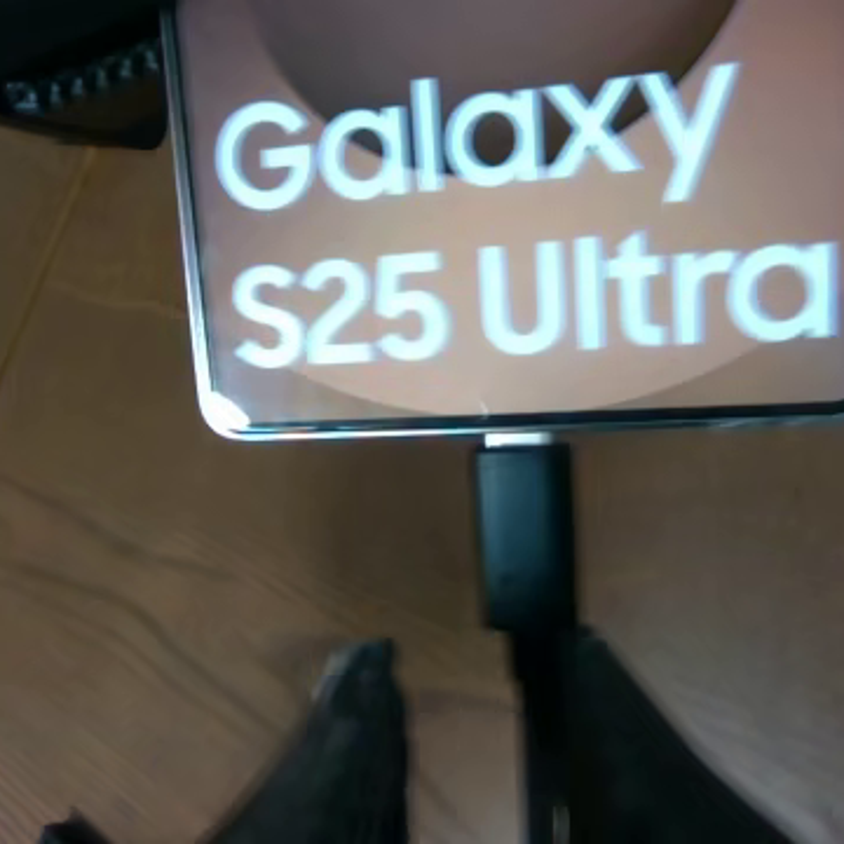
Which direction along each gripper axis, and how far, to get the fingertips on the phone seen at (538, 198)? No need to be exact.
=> 1 centimeter to the right / 6 centimeters up / 1 centimeter forward
